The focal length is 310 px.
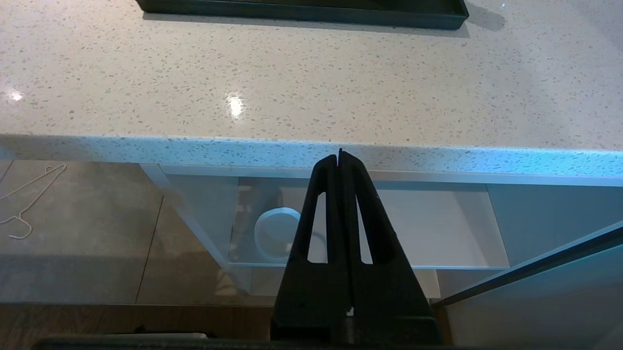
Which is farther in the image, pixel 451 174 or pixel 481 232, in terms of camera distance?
pixel 481 232

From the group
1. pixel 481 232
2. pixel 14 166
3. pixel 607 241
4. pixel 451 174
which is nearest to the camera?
pixel 451 174

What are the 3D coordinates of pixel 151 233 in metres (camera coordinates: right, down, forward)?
(-0.545, 0.195, 1.063)

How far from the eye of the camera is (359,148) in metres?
0.253

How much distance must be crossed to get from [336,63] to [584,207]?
42.2 cm

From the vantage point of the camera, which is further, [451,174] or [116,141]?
[451,174]

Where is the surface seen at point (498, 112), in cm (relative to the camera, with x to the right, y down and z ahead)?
(16.3, -5.6, 27.2)

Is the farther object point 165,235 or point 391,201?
point 165,235

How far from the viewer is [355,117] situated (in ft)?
0.863

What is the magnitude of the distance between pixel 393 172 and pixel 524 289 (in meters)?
0.525

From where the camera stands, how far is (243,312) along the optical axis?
3.206 feet

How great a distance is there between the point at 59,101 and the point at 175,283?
87.7 cm

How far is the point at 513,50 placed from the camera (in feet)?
1.022

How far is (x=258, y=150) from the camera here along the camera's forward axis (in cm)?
25.5

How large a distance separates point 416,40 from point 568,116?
0.154m

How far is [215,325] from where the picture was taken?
95.6 centimetres

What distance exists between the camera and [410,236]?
61.7 centimetres

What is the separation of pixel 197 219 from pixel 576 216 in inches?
21.13

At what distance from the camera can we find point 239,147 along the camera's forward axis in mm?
252

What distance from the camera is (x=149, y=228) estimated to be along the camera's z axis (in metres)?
1.069

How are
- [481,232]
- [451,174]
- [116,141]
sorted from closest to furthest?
[116,141], [451,174], [481,232]

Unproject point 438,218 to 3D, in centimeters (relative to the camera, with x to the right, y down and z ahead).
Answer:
(26.1, 8.7, 64.1)

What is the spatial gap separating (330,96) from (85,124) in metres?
0.201
